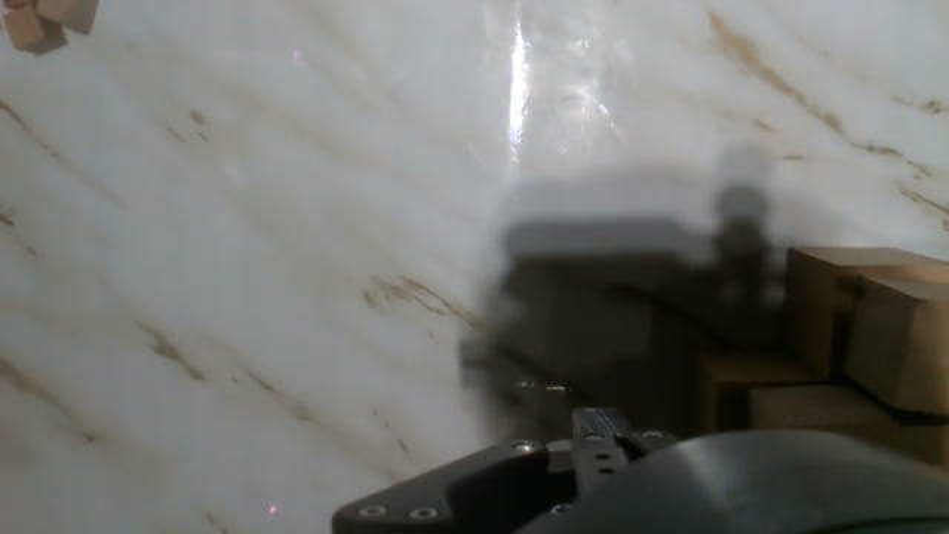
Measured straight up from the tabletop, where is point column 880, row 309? 8.4 cm
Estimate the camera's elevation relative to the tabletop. 39.0 cm
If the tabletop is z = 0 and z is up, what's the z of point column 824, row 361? 5.7 cm
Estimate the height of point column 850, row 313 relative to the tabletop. 6.3 cm
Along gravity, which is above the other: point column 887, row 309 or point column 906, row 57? point column 887, row 309
